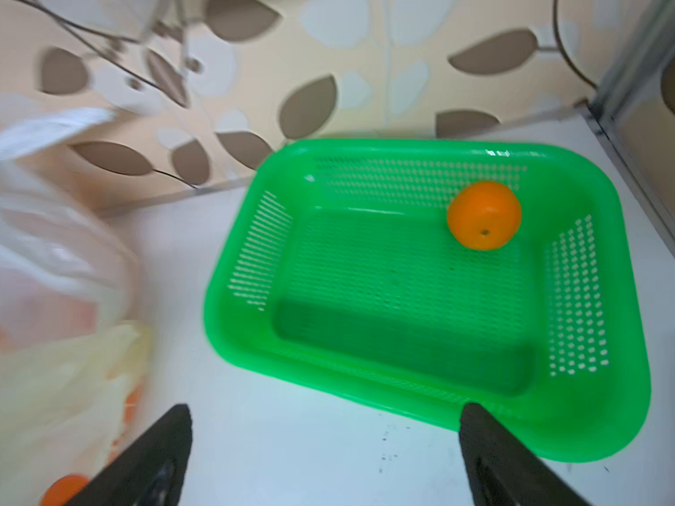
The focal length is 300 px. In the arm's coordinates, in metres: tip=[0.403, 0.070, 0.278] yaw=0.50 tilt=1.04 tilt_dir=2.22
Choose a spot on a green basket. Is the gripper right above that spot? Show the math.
Green basket: at (351, 302)
Spot straight below the gripper: (382, 444)
Gap right in the image: about -0.023 m
Gap up in the image: about 0.145 m
Image right, in the arm's axes = (cos(yaw), sin(yaw)) = (cos(0.50), sin(0.50)) = (0.878, 0.479)
Image up, in the arm's axes = (-sin(yaw), cos(yaw)) = (-0.479, 0.878)
Move = gap right * image right + gap up * image up = -0.023 * (0.878, 0.479) + 0.145 * (-0.479, 0.878) = (-0.090, 0.116) m
Target = tip + move = (0.403, 0.070) + (-0.090, 0.116) = (0.313, 0.186) m
Length of the move = sqrt((-0.090)^2 + 0.116^2) = 0.147 m
Lined up (within 0.02 m)? 0.147 >= 0.02, so no
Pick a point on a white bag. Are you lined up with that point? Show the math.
White bag: at (44, 269)
Spot straight below the gripper: (382, 444)
Gap right in the image: about -0.363 m
Gap up in the image: about 0.157 m
Image right, in the arm's axes = (cos(yaw), sin(yaw)) = (cos(0.50), sin(0.50)) = (0.878, 0.479)
Image up, in the arm's axes = (-sin(yaw), cos(yaw)) = (-0.479, 0.878)
Move = gap right * image right + gap up * image up = -0.363 * (0.878, 0.479) + 0.157 * (-0.479, 0.878) = (-0.394, -0.036) m
Target = tip + move = (0.403, 0.070) + (-0.394, -0.036) = (0.009, 0.034) m
Length of the move = sqrt((-0.394)^2 + (-0.036)^2) = 0.396 m
Lined up (within 0.02 m)? 0.396 >= 0.02, so no
